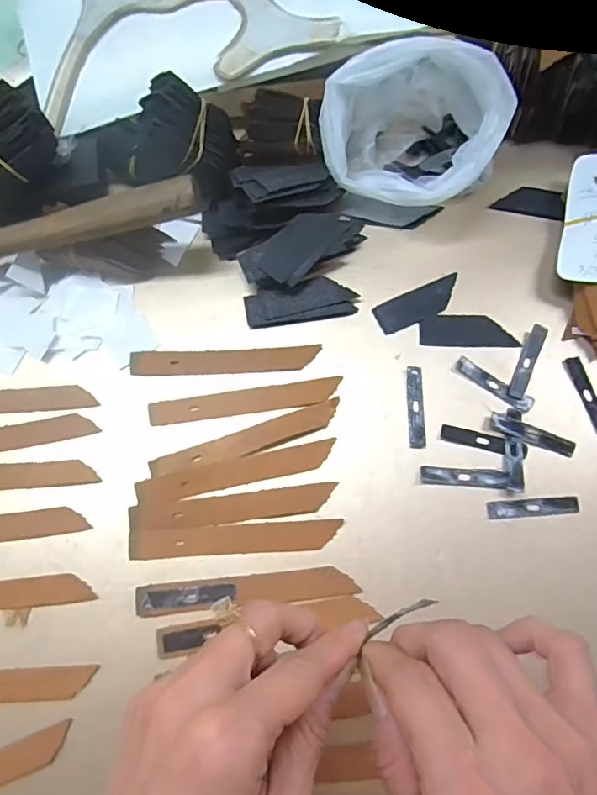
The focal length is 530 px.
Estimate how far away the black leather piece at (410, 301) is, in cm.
36.3
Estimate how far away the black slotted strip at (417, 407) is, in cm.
34.0
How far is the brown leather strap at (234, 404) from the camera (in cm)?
34.7
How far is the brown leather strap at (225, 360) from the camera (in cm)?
35.6
